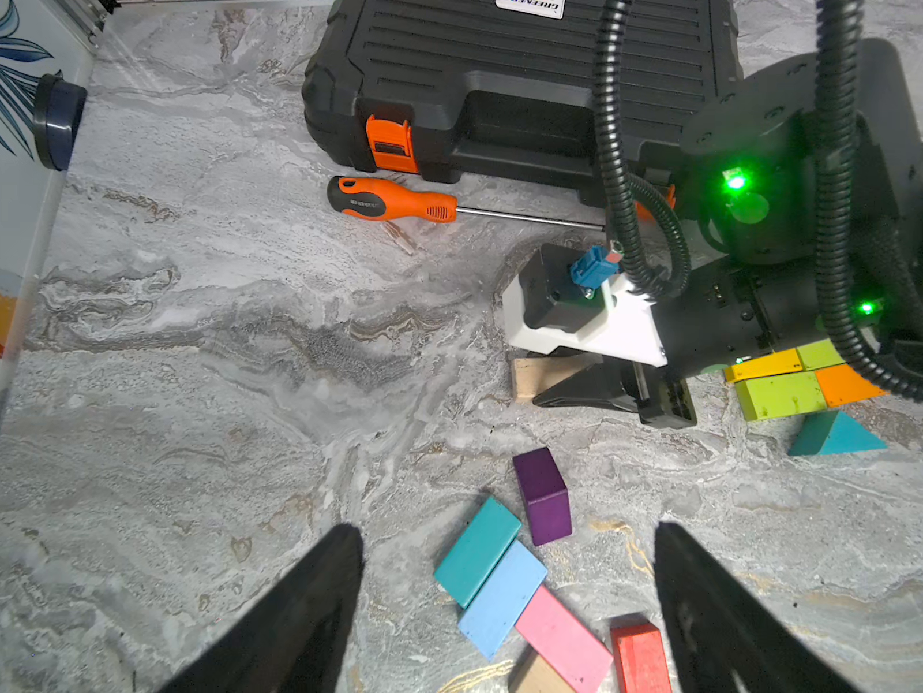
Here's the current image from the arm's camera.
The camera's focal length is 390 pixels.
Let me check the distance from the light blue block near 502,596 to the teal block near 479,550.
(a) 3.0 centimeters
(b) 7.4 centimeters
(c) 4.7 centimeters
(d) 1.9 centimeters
a

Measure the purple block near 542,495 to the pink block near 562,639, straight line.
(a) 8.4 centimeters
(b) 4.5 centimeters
a

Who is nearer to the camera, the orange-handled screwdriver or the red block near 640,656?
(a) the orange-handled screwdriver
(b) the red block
b

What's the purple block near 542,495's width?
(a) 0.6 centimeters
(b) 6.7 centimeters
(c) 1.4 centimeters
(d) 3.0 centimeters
d

